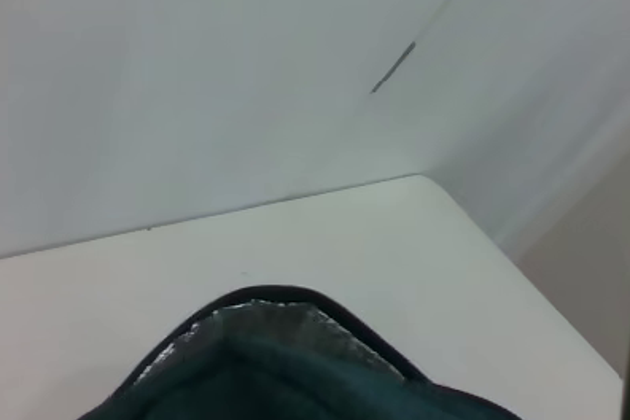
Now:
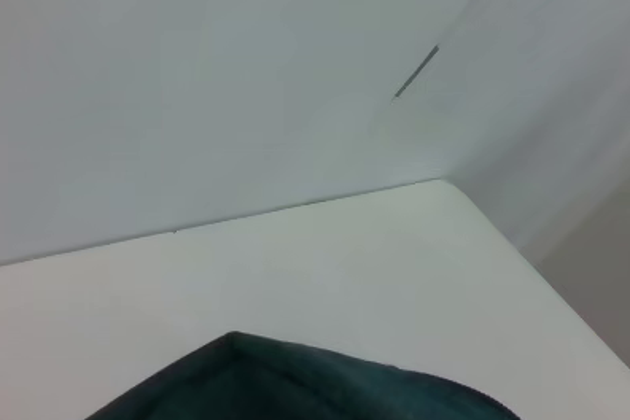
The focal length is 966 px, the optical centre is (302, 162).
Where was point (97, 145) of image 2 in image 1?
[68, 143]
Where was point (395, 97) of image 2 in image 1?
[371, 93]
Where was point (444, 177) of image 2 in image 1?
[423, 172]
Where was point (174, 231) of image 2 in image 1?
[148, 229]
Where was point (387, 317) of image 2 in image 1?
[364, 313]
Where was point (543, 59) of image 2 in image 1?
[520, 54]
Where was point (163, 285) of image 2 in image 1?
[137, 283]
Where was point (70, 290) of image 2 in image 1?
[42, 289]
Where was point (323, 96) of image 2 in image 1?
[299, 92]
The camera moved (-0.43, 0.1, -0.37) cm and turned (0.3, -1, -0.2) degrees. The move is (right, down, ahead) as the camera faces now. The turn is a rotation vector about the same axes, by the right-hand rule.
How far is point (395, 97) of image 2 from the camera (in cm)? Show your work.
Same point in image 1: (371, 93)
Lens distortion: small
With the camera's turn undone = (371, 93) rotated by (-0.3, 1, 0.2) degrees = (388, 98)
Parallax in x = 388 - 395 = -7 px, too small to triangulate
Depth by eye ~ 63.3 cm
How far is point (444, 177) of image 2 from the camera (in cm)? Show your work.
Same point in image 1: (423, 172)
Lens distortion: small
With the camera's turn undone = (423, 172) rotated by (-0.3, 1, 0.2) degrees = (440, 178)
Parallax in x = 440 - 444 = -4 px, too small to triangulate
Depth by eye ~ 86.6 cm
